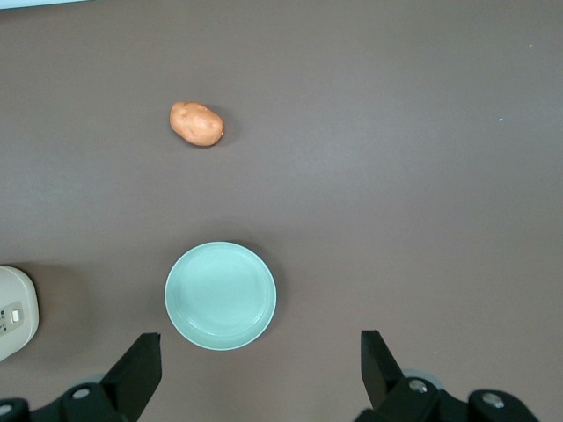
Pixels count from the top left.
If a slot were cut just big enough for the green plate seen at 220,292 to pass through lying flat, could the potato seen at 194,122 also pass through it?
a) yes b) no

a

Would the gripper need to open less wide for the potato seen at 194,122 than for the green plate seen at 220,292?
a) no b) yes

b

